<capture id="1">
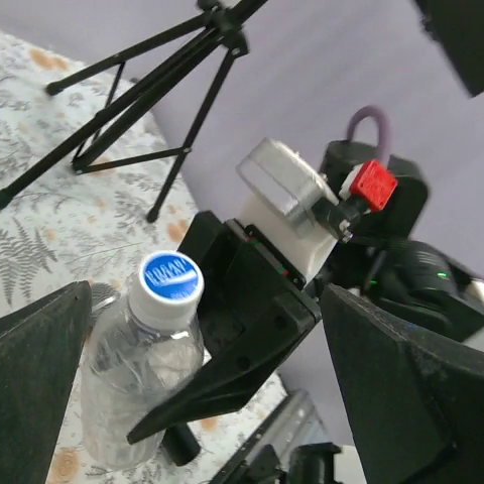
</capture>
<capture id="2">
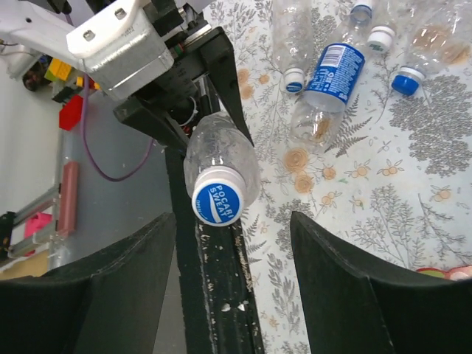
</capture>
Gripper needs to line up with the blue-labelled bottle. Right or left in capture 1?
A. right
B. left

B

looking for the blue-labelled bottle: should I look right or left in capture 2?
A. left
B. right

B

